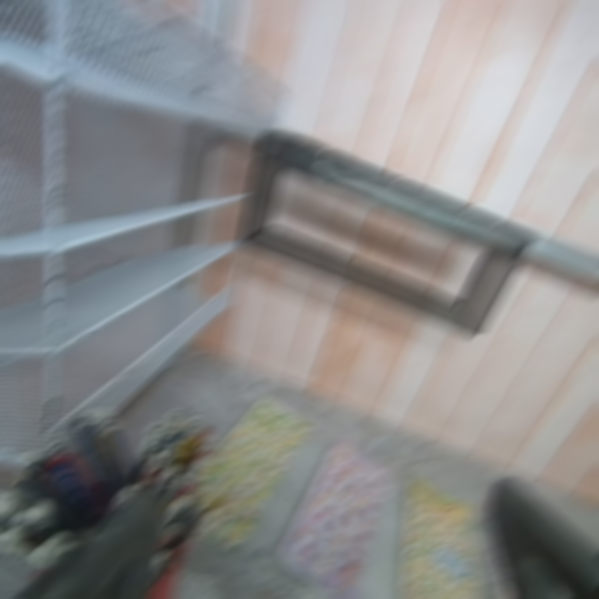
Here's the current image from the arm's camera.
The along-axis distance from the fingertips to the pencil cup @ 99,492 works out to 83 millimetres.
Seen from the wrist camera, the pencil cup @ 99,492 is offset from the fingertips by 149 millimetres left.
